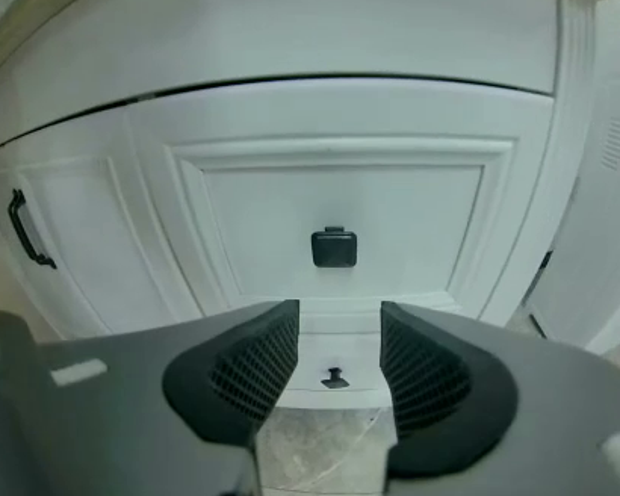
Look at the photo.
Tell me the distance between the camera and the cabinet seen at (510, 171). A rough figure will do. Write numbers in words.
=> thirteen centimetres
From the cabinet seen at (510, 171), how far is the spot at (407, 100)? A rough figure will do. Write numbers in words.
=> ten centimetres
I want to know how far the spot at (371, 136) is from the camera. A rough figure will do. Write numbers in words.
=> thirteen centimetres
Now find how far the spot at (167, 115) is from the spot at (528, 135). A rough figure will do. Write numbers in words.
=> twenty-seven centimetres
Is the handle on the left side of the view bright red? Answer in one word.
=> No
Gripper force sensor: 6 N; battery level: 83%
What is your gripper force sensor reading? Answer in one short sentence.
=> My gripper force sensor reads 6 N.
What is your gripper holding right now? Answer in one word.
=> Nothing
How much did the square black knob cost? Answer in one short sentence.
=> I can't tell the knob's price from a photo.
